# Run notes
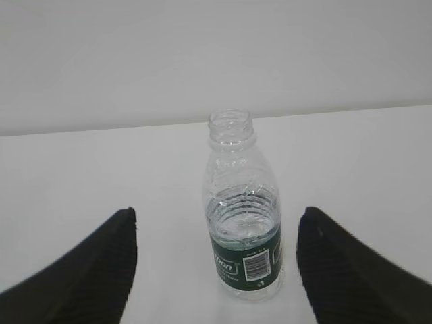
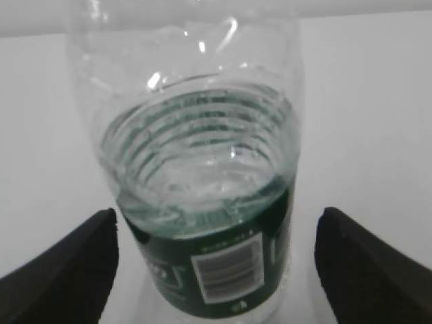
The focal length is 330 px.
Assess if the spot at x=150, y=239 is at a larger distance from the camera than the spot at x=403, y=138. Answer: no
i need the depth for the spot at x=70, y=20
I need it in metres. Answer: Close to 0.390 m.
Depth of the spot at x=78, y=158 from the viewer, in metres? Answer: Around 0.234 m.
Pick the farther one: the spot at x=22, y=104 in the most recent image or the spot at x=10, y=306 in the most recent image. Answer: The spot at x=22, y=104 in the most recent image is the more distant one.
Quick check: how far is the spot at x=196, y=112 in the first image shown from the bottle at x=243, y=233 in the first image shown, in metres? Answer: It comes to 0.342 m.
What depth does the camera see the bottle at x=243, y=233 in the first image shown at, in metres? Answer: It's roughly 0.241 m from the lens.
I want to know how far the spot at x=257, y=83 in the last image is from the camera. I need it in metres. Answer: It's about 0.275 m away.
